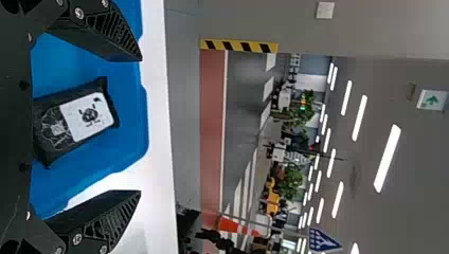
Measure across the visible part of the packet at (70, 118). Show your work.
True size: about 7.8 cm
Opposite edges: (62, 92), (80, 145)
Size in the image = sqrt((80 - 62)^2 + (145 - 92)^2) = 56 px
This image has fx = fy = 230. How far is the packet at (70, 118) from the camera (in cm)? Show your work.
Distance = focal length * true size / size in the image = 230 * 7.8 / 56 = 32.0 cm
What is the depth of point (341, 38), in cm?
194.1
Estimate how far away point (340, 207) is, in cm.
682.3
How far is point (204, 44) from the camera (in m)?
2.385
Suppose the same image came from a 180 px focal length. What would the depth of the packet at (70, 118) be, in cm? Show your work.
Distance = focal length * true size / size in the image = 180 * 7.8 / 56 = 25.1 cm
